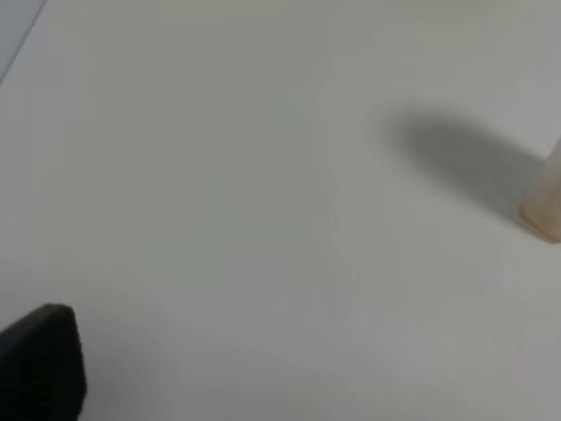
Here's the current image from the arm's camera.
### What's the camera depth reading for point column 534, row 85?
45.9 centimetres

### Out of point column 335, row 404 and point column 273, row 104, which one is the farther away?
point column 273, row 104

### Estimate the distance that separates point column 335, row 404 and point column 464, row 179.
17.7 centimetres

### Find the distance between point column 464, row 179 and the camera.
39.9 centimetres

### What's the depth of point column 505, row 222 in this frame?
37.7 centimetres

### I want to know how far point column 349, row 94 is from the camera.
45.0 centimetres

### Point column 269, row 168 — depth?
40.4 centimetres

